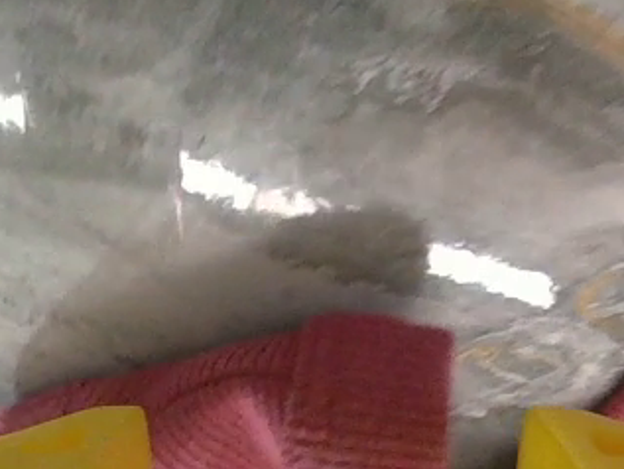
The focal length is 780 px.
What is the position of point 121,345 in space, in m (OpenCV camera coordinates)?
(-0.028, 0.016, 0.115)

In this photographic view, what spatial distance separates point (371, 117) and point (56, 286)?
1.95 inches

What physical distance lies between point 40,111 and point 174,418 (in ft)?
0.151

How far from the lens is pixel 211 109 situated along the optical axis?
0.091 m

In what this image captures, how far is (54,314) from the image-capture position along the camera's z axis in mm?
111

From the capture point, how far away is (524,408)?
130 millimetres

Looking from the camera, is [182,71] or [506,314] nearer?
[182,71]

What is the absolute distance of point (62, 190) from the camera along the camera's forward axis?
9.8 centimetres

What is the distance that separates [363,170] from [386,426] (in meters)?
0.033

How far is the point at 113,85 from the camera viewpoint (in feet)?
0.291

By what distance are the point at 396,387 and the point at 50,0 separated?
0.064 metres

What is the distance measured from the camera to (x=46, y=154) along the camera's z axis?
0.309ft

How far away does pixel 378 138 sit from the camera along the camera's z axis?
9.5cm

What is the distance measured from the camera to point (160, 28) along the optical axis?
85 millimetres

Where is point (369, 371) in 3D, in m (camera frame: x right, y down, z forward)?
(0.008, 0.018, 0.105)

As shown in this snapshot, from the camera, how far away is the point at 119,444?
8.5 cm

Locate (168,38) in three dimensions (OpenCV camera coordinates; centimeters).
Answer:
(-1.6, -2.2, 8.5)

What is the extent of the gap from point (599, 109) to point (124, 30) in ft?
0.190

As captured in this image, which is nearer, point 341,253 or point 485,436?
point 341,253

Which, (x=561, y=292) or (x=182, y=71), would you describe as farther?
(x=561, y=292)

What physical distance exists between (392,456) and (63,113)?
0.059 meters

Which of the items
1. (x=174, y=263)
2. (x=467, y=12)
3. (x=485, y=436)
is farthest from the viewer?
(x=485, y=436)

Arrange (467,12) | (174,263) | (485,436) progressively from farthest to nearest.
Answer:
1. (485,436)
2. (174,263)
3. (467,12)
